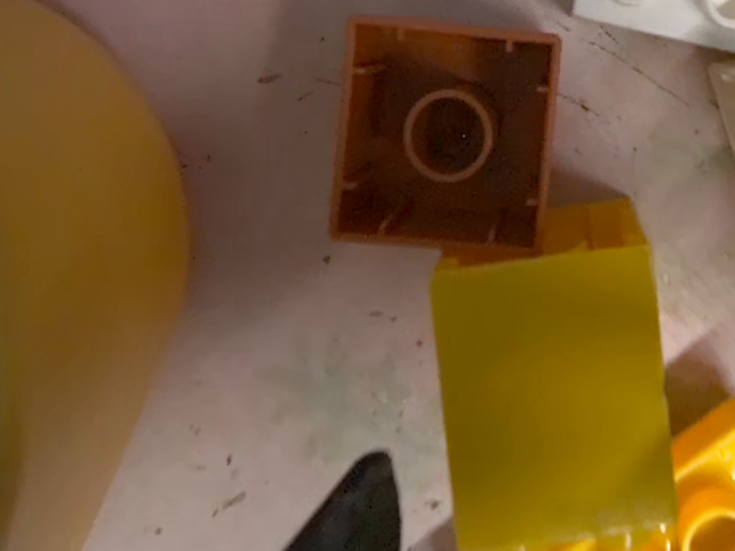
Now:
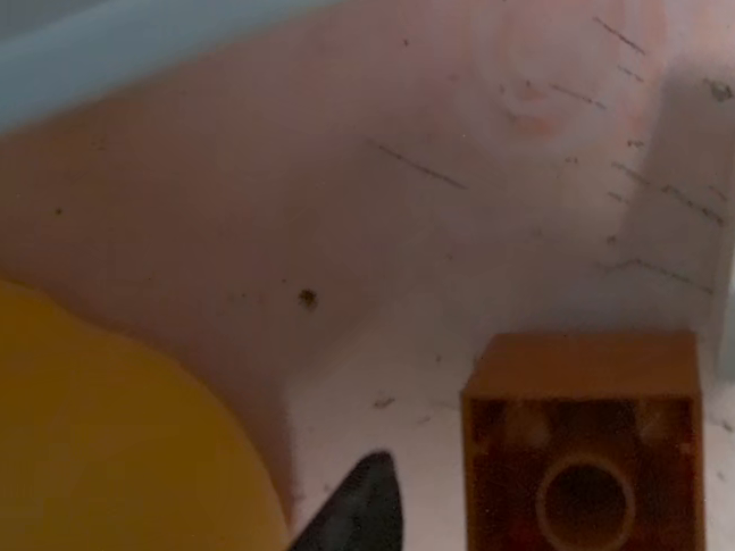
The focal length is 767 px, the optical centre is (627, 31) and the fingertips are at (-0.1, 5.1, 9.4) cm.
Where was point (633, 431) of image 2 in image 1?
[497, 65]
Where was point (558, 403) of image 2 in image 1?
[435, 37]
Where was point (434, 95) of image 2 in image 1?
out of view
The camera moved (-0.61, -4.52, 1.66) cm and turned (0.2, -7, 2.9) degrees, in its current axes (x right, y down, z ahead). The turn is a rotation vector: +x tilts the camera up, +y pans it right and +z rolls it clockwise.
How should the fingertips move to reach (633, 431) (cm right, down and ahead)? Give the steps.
Match in image 1: (497, 65)
Lens distortion: small
Without the rotation = (497, 65) rotated by (-0.2, 7, -2.9) degrees = (594, 71)
Disparity in y = 71 − 431 = -360 px
Pixels from centre = 71 − 31 = 40 px
Depth = (focal length × move down − pixels from centre × move ahead) ÷ disparity = (767 × (-4.52) − 40 × 1.66) ÷ (-360) = (-3466.84 − 66.4) ÷ (-360) = -3533.24 ÷ (-360) = 9.8 cm
Right of the camera ≈ 0.1 cm
Down from the camera ≈ 4.8 cm
Offset = (right, down, depth) − fingertips = (0.1, 4.8, 9.8) − (-0.1, 5.1, 9.4) = (0.2, -0.3, 0.4) cm
If I closed now, would that point be between the fingertips? maybe
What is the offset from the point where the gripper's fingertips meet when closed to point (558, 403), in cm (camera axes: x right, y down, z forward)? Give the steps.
Match in image 1: (435, 37)
Lens distortion: small
Without the rotation = (435, 37) rotated by (-0.2, 7, -2.9) degrees = (533, 47)
Disparity in y = 47 − 403 = -356 px
Pixels from centre = 47 − 31 = 16 px
Depth = (focal length × move down − pixels from centre × move ahead) ÷ disparity = (767 × (-4.52) − 16 × 1.66) ÷ (-356) = (-3466.84 − 26.56) ÷ (-356) = -3493.4 ÷ (-356) = 9.8 cm
Right of the camera ≈ -0.9 cm
Down from the camera ≈ 4.4 cm
Offset = (right, down, depth) − fingertips = (-0.9, 4.4, 9.8) − (-0.1, 5.1, 9.4) = (-0.8, -0.7, 0.4) cm
If I closed now, would that point be between the fingertips? maybe
